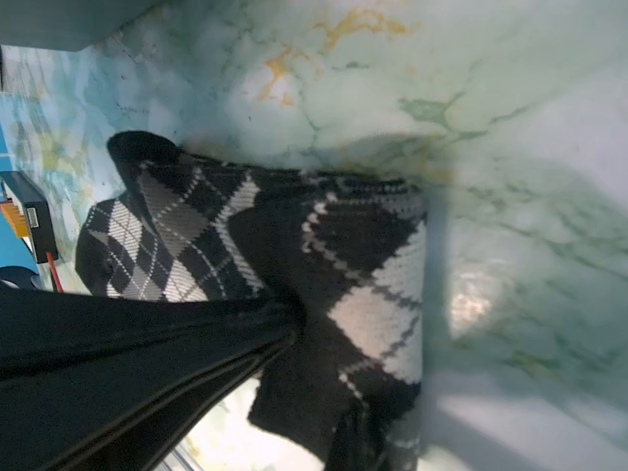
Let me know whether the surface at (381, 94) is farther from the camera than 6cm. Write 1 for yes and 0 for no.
1

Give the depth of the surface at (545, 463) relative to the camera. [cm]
~7.1cm

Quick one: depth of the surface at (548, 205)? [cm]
~6.2cm

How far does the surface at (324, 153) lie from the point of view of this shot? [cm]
~10.1cm

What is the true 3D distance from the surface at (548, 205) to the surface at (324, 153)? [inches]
~2.4in

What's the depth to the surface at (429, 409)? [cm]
~9.2cm

